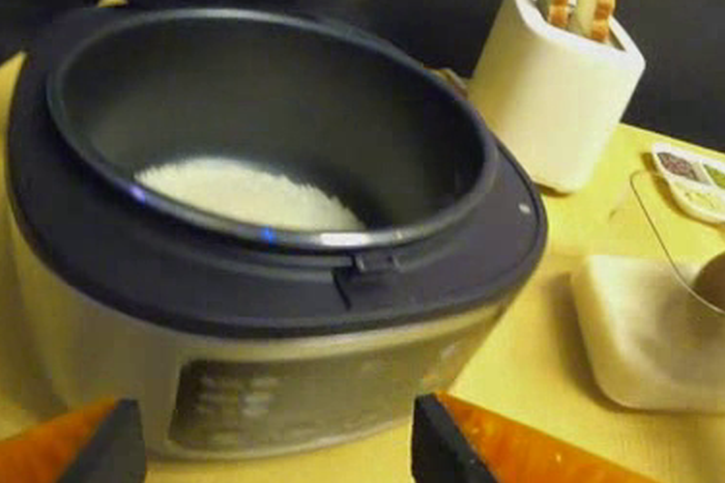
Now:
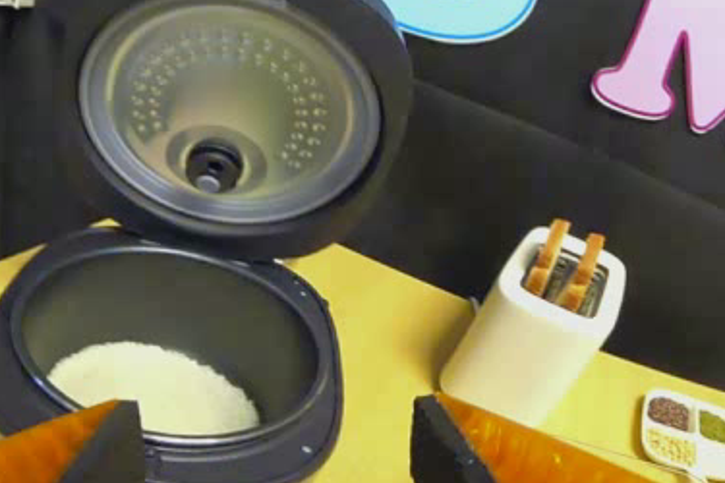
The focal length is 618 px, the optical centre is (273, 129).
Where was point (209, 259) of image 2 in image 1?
[260, 16]
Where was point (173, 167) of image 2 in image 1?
out of view
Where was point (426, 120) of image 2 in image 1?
out of view
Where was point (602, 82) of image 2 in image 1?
out of view
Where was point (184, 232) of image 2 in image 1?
out of view
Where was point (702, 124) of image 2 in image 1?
out of view
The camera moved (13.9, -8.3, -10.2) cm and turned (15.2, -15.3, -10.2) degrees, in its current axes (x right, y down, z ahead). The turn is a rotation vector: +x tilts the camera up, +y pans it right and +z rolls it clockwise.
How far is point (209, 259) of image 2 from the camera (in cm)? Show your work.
Same point in image 1: (260, 16)
Lens distortion: too large to triangulate
Depth by eye: about 45.4 cm
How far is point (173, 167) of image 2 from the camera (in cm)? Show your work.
Same point in image 1: out of view, so can't triangulate
Depth by eye: about 44.8 cm
